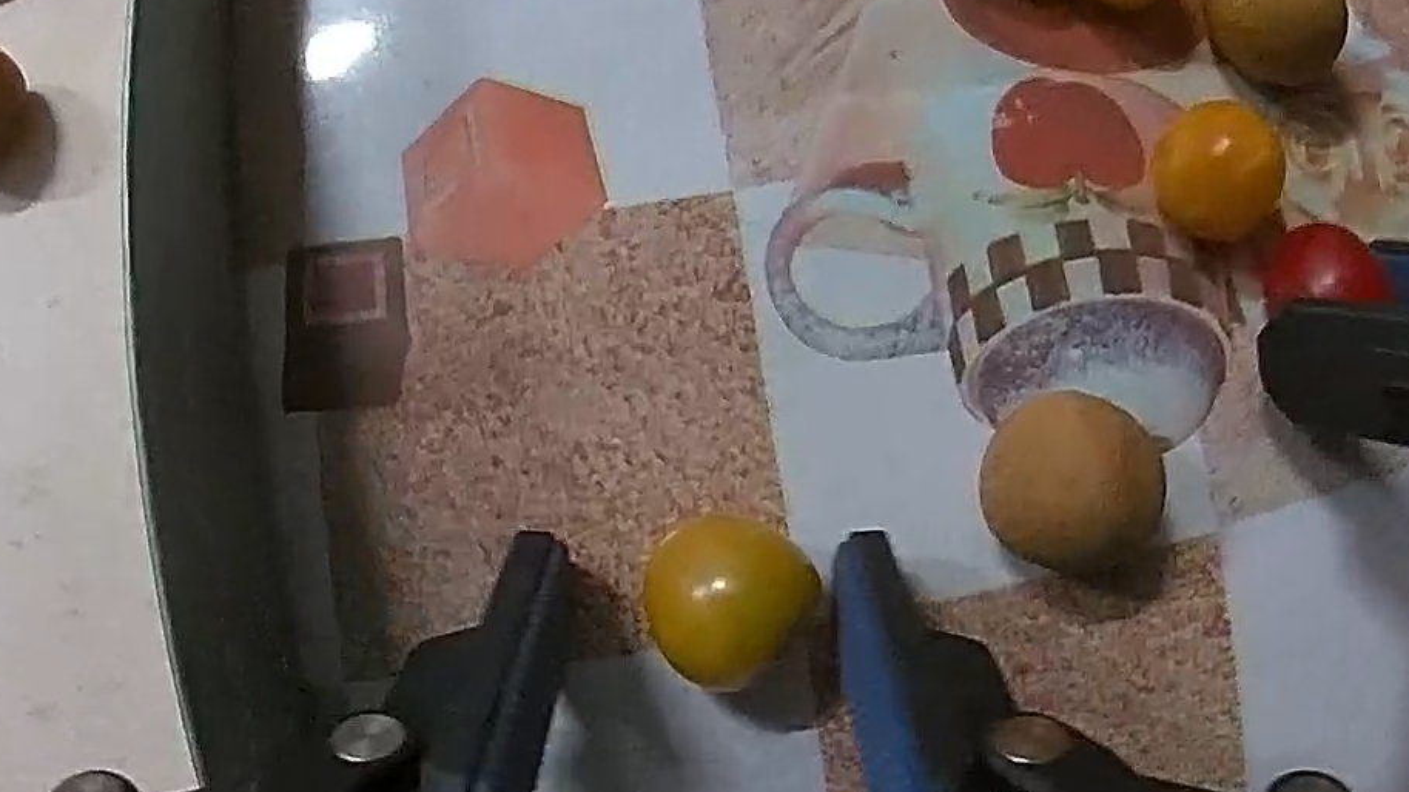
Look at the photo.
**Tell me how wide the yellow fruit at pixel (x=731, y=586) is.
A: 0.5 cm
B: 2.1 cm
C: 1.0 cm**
B

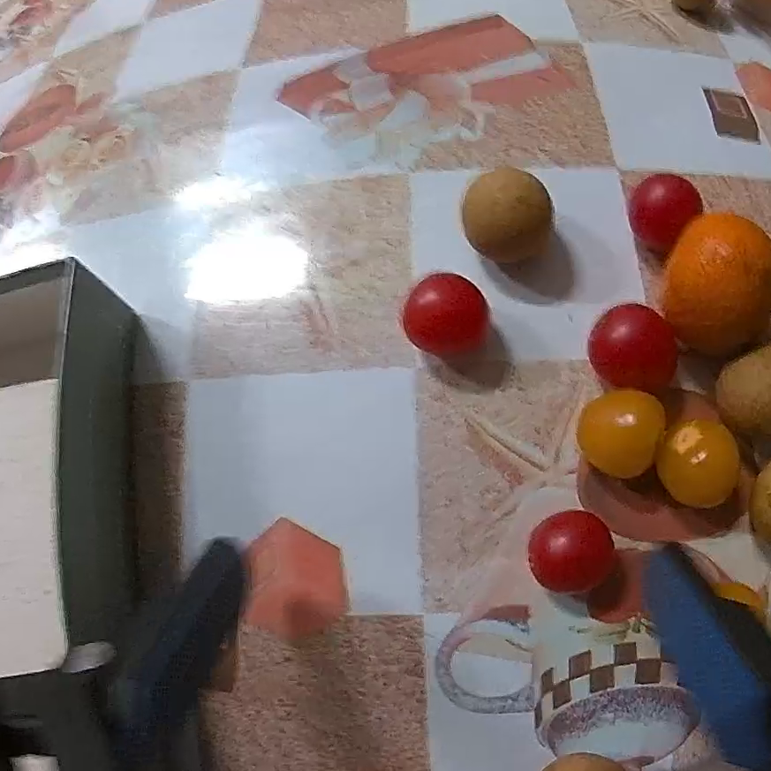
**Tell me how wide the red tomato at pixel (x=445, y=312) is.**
2.1 cm

